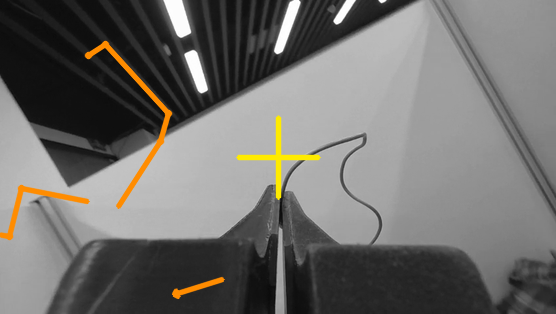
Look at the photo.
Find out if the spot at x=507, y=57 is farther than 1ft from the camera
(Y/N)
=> Y.
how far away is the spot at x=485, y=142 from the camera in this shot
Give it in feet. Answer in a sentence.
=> Its depth is about 2.8ft.
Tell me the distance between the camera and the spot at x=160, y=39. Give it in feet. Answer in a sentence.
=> It's 8.1ft away.
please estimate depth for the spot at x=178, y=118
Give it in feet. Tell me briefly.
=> 12.9ft, roughly.
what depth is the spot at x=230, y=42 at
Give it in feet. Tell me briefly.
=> 10.2ft.
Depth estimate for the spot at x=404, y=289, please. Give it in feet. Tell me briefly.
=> Close to 0.1ft.
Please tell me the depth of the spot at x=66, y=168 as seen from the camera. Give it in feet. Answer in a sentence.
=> The depth is 9.2ft.
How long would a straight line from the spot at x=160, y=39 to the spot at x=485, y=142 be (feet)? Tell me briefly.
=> Looks like 8.3ft.
